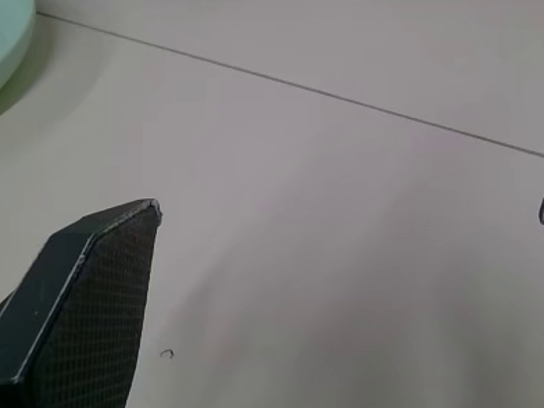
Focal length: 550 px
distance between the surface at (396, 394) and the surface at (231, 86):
16.6 cm
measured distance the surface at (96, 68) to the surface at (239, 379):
19.0 cm
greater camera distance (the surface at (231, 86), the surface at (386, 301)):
the surface at (231, 86)
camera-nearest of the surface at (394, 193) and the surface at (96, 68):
the surface at (394, 193)
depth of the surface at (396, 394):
15.0 cm
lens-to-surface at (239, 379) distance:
15.6 cm
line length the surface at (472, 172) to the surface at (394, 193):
3.3 cm
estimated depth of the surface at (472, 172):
21.3 cm
